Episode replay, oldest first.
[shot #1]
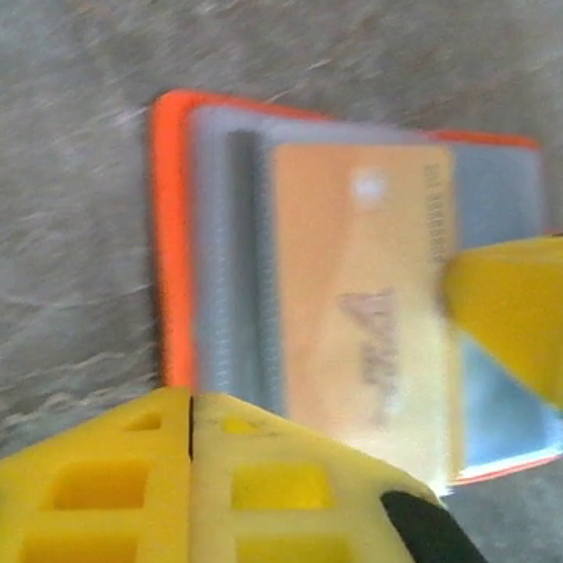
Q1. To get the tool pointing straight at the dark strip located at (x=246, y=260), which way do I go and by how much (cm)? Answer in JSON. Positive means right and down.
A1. {"right_cm": 1.0, "down_cm": -0.2}

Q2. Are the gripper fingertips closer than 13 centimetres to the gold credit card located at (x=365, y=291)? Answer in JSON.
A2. {"estimate": true}

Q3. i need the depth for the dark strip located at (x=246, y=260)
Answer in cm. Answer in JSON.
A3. {"estimate_cm": 13.2}

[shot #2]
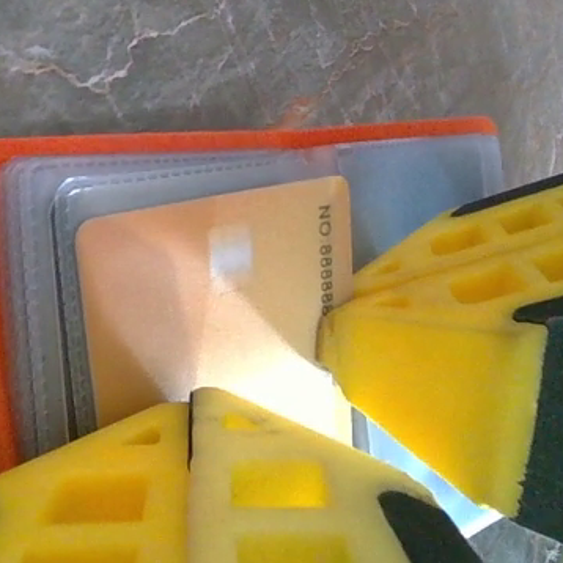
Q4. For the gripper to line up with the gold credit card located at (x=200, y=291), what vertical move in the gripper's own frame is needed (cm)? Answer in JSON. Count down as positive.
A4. {"down_cm": -1.7}

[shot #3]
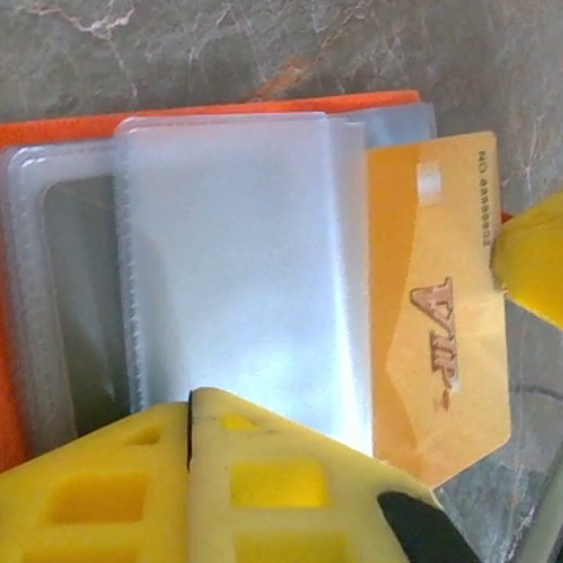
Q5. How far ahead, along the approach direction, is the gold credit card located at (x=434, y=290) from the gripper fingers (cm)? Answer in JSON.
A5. {"estimate_cm": 5.6}

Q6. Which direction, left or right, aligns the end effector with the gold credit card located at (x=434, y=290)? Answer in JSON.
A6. {"estimate": "right"}

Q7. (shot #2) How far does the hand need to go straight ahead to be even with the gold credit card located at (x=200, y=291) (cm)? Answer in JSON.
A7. {"estimate_cm": 1.1}

